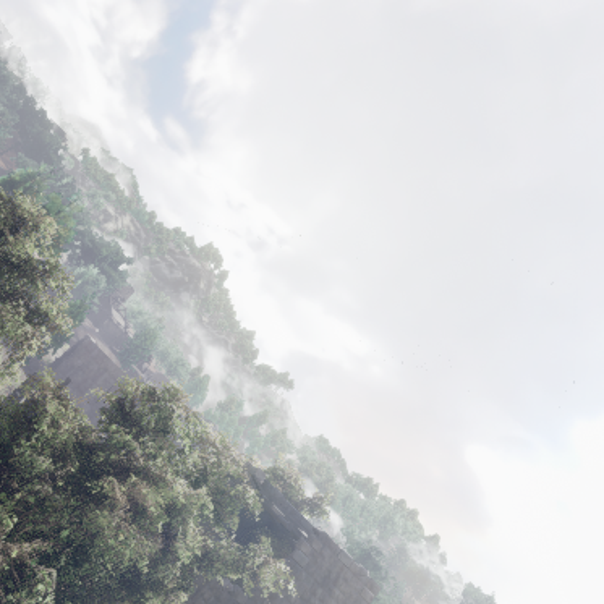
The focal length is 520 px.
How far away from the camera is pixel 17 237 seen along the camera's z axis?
15.8 metres

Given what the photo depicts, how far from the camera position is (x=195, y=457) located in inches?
594

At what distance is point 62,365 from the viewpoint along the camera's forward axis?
5079 centimetres

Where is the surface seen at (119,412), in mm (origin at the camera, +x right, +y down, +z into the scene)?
(-4933, 2846, 14352)

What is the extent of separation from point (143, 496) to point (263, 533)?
18654 millimetres

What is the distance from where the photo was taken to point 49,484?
10.0 m

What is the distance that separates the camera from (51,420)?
10851 millimetres

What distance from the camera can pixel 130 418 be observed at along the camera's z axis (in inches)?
556

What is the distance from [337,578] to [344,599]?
93cm

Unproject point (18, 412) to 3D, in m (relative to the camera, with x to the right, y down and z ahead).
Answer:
(-5.61, 2.10, 10.54)

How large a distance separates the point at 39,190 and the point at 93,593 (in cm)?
3596

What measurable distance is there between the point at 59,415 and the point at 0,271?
7060 mm

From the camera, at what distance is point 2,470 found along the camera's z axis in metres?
10.1

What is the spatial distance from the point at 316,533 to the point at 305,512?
7.74 m

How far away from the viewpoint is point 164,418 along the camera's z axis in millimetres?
15437

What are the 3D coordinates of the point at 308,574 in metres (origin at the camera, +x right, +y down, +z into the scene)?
(0.23, 11.09, 23.23)

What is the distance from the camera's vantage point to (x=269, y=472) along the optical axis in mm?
30663
